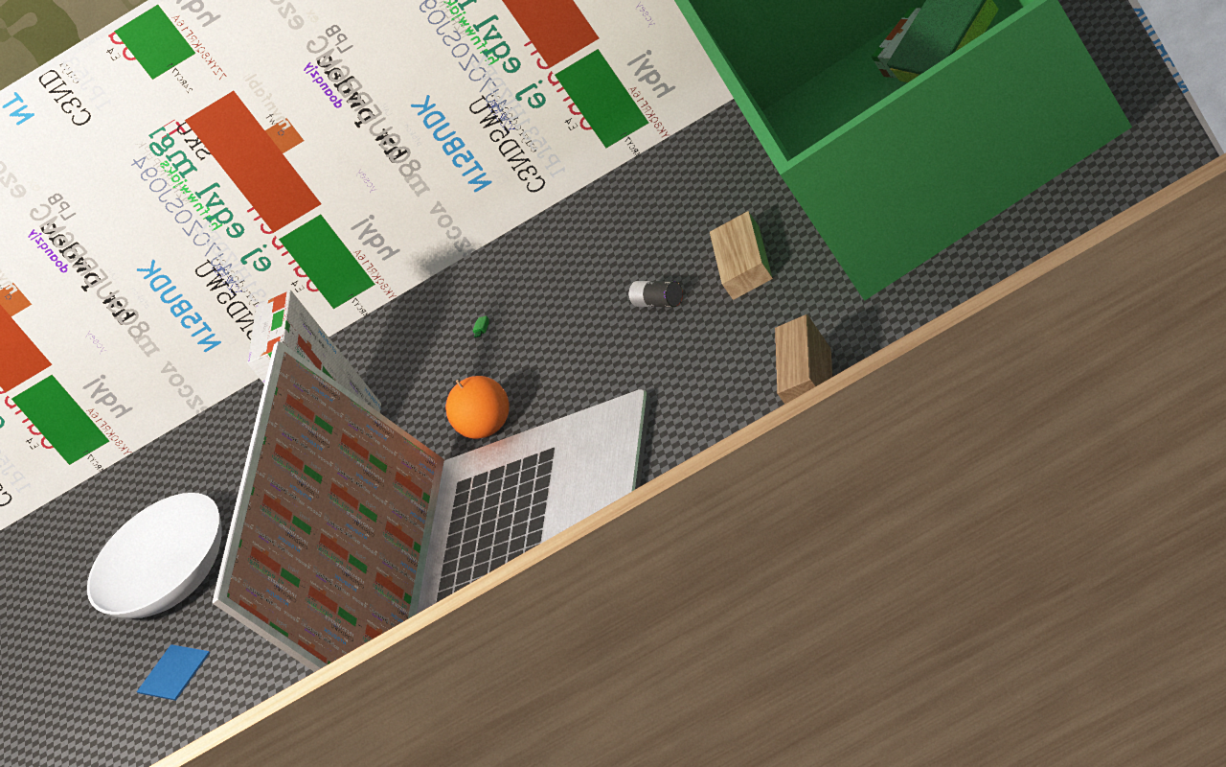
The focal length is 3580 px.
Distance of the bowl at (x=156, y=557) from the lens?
3.72 metres.
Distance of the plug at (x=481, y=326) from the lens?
3.70 metres.
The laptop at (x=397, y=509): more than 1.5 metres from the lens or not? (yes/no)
Yes.
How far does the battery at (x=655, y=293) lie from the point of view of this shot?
3.55 metres.
